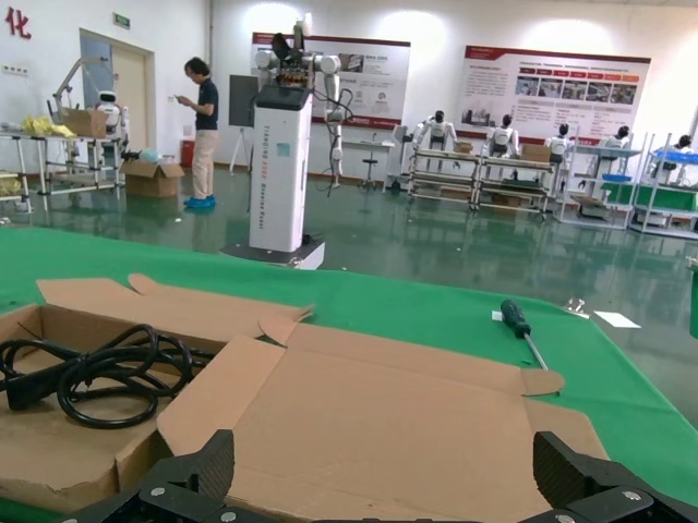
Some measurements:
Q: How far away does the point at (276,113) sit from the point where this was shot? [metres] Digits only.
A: 2.4
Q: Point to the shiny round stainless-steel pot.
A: not in this picture
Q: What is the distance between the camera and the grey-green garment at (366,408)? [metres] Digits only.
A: no grey-green garment visible
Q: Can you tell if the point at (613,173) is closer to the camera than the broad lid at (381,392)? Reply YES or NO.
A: NO
